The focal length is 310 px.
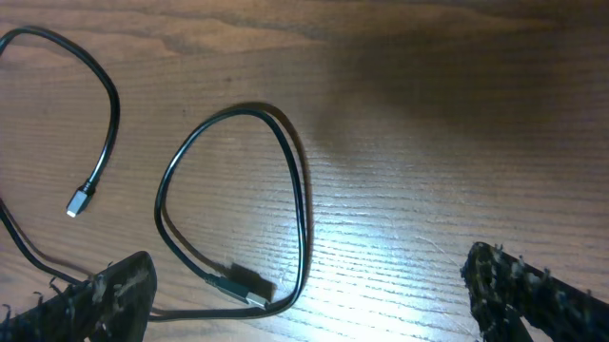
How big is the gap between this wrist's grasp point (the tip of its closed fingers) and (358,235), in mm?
81

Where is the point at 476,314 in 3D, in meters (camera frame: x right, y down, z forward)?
(0.051, 0.043, 0.090)

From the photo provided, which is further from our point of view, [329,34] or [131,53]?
[131,53]

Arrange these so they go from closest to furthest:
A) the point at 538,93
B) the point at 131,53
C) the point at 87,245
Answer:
1. the point at 538,93
2. the point at 131,53
3. the point at 87,245

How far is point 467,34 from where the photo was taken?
14.3 centimetres

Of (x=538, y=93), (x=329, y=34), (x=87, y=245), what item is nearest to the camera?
(x=538, y=93)

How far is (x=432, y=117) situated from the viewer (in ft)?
0.50

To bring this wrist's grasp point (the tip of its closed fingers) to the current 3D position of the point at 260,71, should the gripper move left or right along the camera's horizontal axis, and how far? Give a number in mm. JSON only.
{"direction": "left", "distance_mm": 24}

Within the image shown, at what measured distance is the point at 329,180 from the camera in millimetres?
171

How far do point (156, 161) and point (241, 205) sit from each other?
69mm

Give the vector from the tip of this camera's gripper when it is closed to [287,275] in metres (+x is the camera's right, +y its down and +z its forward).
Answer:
(-0.008, 0.029, 0.090)

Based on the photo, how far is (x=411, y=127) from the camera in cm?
15.5

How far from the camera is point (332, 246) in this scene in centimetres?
17.4

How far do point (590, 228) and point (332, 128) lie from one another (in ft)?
0.41

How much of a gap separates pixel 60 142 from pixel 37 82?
5.0 centimetres

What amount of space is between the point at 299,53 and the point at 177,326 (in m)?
0.20

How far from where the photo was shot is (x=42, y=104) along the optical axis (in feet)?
0.77

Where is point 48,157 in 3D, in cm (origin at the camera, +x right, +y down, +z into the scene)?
(-19.9, -1.0, 24.0)

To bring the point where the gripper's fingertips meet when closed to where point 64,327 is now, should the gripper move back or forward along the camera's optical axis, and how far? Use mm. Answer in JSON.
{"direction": "back", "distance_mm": 33}

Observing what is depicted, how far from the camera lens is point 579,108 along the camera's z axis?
5.23 inches

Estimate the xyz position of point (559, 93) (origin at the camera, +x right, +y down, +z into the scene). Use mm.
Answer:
(113, -34, 135)

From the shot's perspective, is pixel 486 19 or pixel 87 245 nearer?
pixel 486 19

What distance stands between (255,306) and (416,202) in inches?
4.62

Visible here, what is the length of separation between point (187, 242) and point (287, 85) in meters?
0.12

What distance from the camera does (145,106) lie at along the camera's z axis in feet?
0.67

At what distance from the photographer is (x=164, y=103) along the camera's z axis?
7.87 inches

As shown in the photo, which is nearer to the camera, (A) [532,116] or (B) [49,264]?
(A) [532,116]
